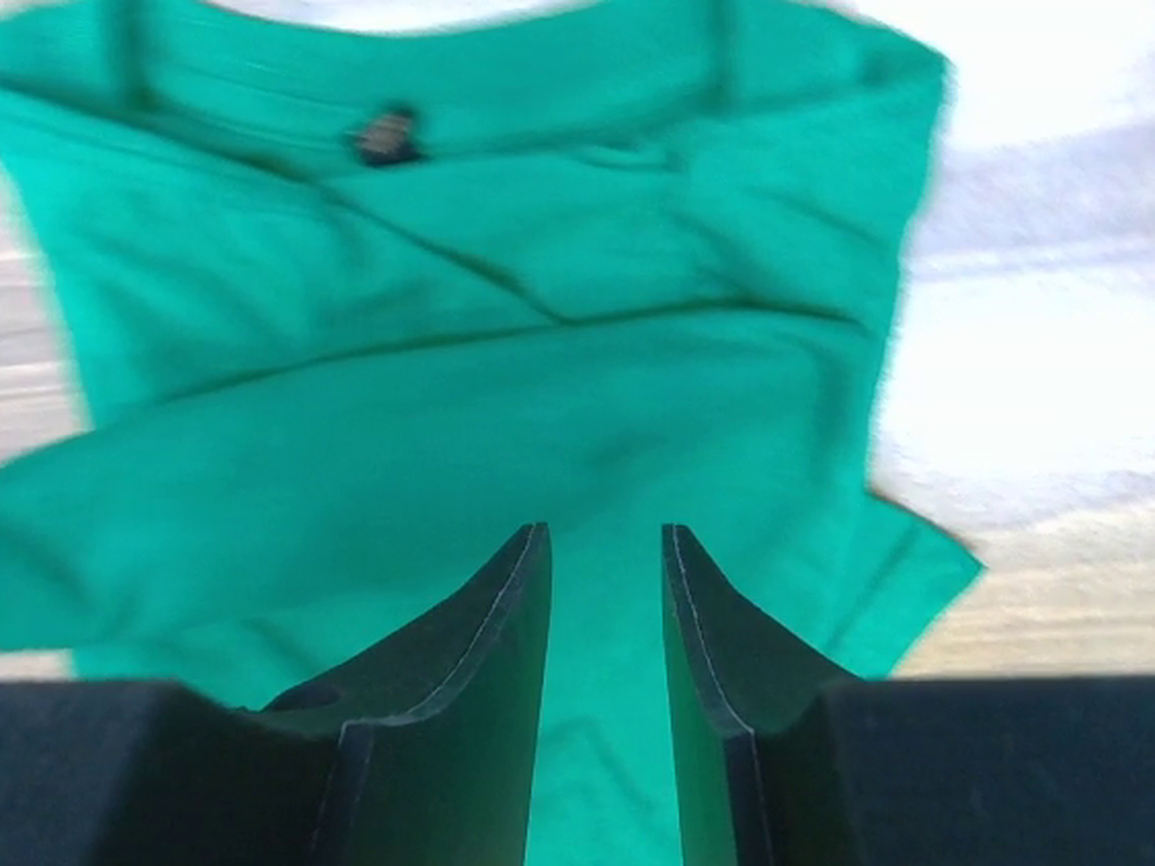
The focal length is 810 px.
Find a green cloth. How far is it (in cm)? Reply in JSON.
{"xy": [600, 321], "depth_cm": 18.9}
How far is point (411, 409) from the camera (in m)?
0.181
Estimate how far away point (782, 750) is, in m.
0.043
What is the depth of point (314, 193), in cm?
18.3
